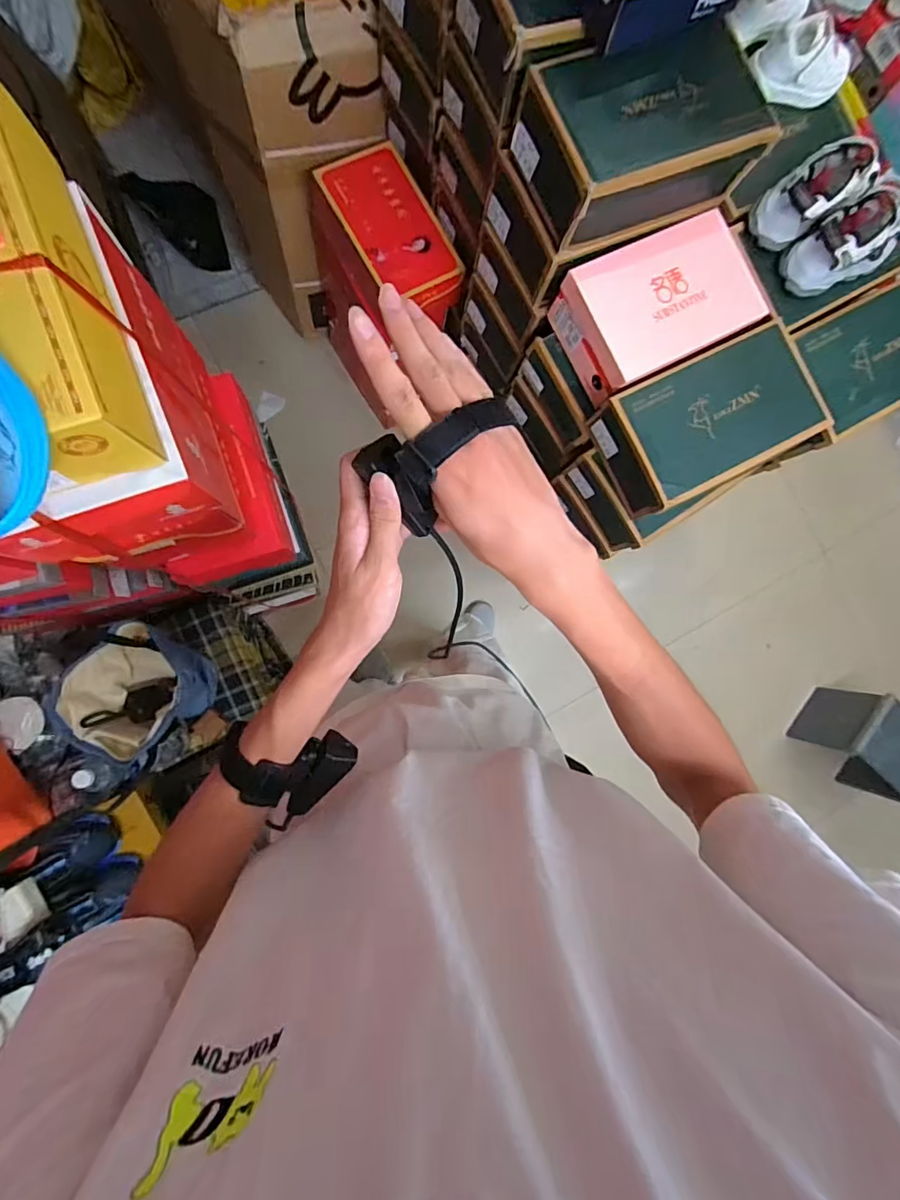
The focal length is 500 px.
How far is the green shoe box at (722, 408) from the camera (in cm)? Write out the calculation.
Opposite edges: (609, 475), (808, 378)
Real size ~ 36.3 cm
Size in pixels = sqrt((808 - 609)**2 + (475 - 378)**2) = 221 px
Depth = focal length * real size / size in pixels = 500 * 36.3 / 221 = 82.1 cm
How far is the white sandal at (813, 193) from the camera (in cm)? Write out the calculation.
Opposite edges: (750, 235), (876, 146)
Real size ~ 24.0 cm
Size in pixels = sqrt((876 - 750)**2 + (235 - 146)**2) = 154 px
Depth = focal length * real size / size in pixels = 500 * 24.0 / 154 = 77.9 cm
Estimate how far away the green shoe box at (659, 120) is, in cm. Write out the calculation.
Opposite edges: (518, 172), (759, 91)
Real size ~ 36.8 cm
Size in pixels = sqrt((759 - 518)**2 + (172 - 91)**2) = 254 px
Depth = focal length * real size / size in pixels = 500 * 36.8 / 254 = 72.4 cm
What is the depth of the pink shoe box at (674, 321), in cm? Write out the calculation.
Opposite edges: (563, 350), (747, 256)
Real size ~ 33.9 cm
Size in pixels = sqrt((747 - 563)**2 + (350 - 256)**2) = 207 px
Depth = focal length * real size / size in pixels = 500 * 33.9 / 207 = 81.9 cm
